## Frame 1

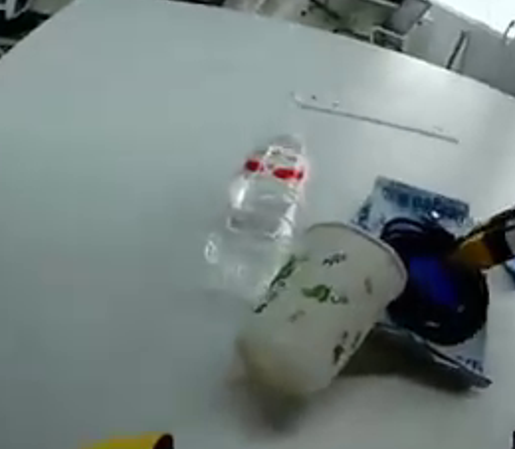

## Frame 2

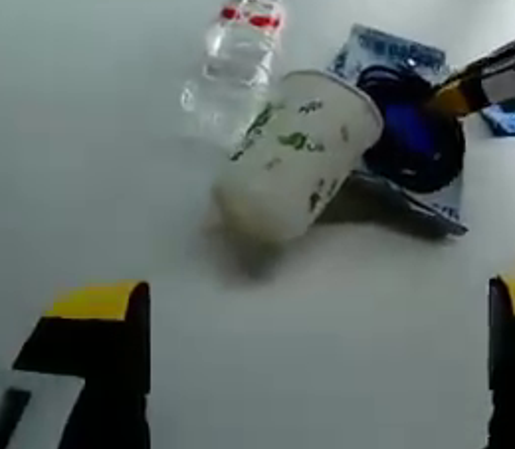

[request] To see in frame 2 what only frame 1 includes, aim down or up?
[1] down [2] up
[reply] 2
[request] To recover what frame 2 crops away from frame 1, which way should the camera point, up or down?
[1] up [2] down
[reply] 1
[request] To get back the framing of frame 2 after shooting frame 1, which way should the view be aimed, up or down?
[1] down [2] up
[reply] 1
